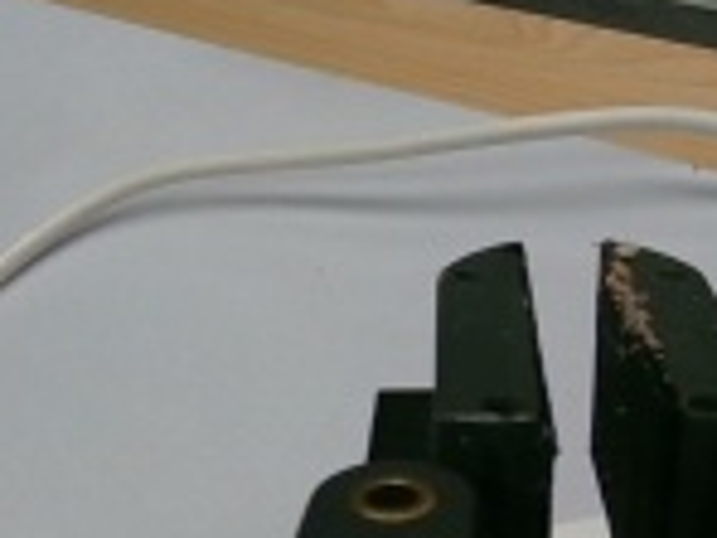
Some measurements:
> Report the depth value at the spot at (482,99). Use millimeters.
Somewhere near 403 mm.
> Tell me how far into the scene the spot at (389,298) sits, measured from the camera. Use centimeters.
29.9 cm or so.
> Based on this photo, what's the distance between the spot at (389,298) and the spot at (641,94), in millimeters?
roughly 148 mm
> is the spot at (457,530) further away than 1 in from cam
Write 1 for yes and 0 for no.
1
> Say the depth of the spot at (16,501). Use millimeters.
Looks like 271 mm.
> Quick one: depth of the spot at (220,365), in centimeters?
Its depth is about 29.3 cm.
